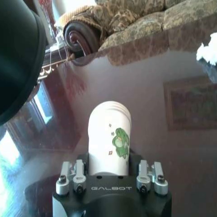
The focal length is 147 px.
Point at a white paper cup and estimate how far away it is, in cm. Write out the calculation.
Position in the image: (108, 136)
Edges: (88, 137), (129, 139)
Size in pixels = √((129 - 88)² + (139 - 137)²) = 41 px
Actual size ≈ 6.2 cm
Depth = focal length · actual size / size in pixels = 147 · 6.2 / 41 = 22.2 cm
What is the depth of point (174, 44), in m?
0.594
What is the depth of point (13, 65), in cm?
22.8
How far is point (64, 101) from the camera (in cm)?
58.6
